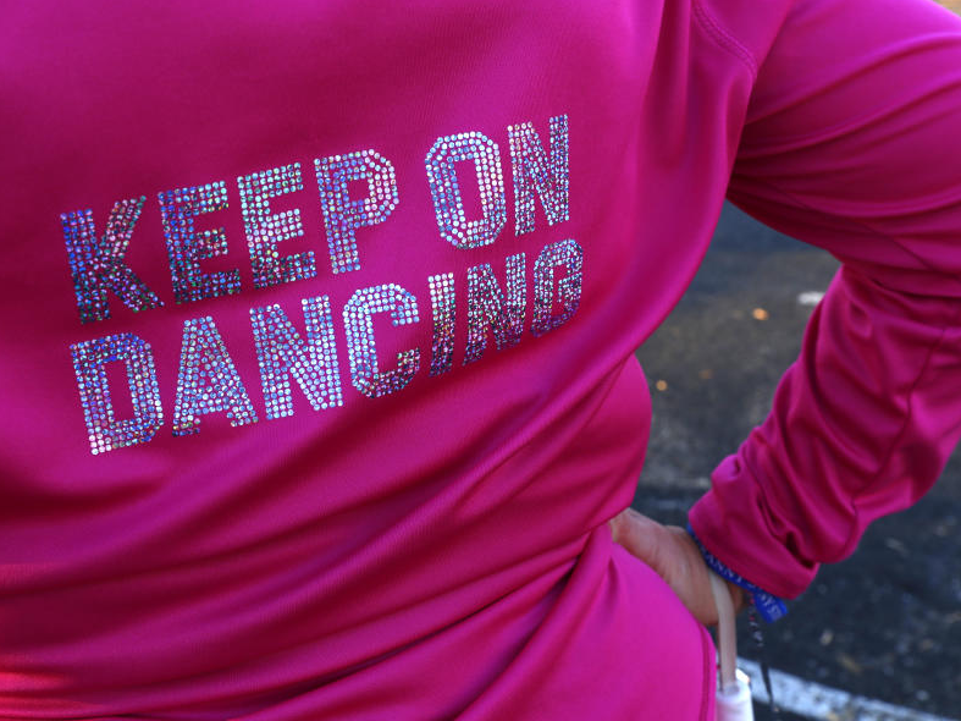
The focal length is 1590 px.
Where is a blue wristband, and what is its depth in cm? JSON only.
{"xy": [756, 593], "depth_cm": 87.5}
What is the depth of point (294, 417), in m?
0.628
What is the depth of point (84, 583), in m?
0.615
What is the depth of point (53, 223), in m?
0.587
